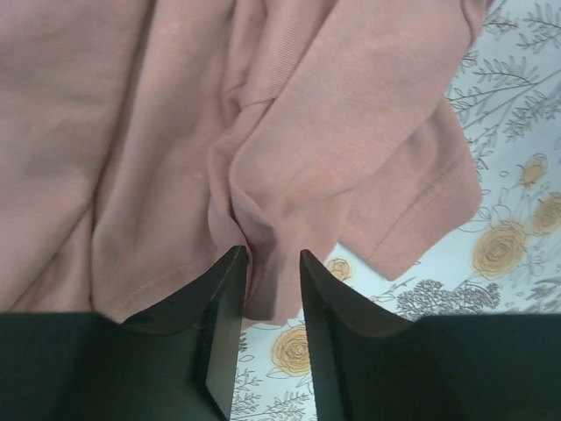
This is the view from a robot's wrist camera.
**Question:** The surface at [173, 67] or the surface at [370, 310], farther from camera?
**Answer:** The surface at [173, 67]

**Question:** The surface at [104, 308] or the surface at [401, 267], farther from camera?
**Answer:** The surface at [401, 267]

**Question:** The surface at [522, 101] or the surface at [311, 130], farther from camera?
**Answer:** The surface at [522, 101]

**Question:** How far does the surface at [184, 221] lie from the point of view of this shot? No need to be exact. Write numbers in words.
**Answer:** Eighteen centimetres

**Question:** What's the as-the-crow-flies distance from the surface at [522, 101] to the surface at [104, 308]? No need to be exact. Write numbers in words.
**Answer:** Twenty-five centimetres

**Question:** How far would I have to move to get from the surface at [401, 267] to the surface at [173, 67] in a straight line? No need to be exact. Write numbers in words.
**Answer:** Sixteen centimetres

